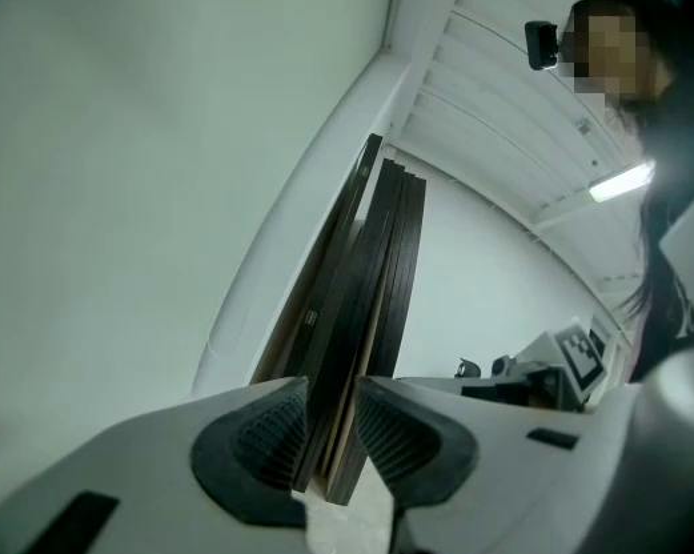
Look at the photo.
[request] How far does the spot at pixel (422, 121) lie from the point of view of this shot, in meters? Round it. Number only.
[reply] 1.41
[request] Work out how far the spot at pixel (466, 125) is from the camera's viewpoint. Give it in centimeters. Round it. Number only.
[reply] 127
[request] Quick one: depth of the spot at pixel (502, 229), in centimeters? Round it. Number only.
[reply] 194
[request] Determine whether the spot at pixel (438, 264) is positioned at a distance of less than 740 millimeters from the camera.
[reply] no
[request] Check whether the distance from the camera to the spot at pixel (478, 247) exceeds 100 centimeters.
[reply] yes
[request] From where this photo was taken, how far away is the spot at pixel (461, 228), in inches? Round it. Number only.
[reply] 73
